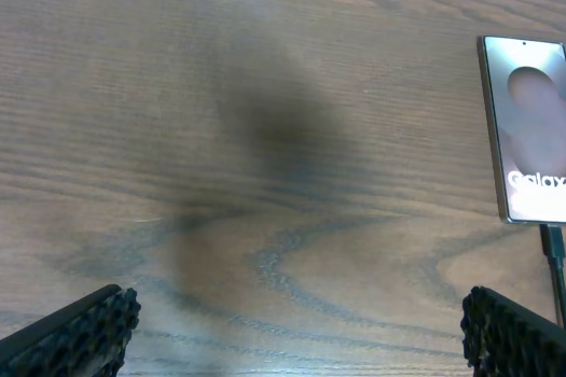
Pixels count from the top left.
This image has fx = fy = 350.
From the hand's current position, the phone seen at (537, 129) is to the right.
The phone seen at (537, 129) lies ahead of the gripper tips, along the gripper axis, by 7.9 in.
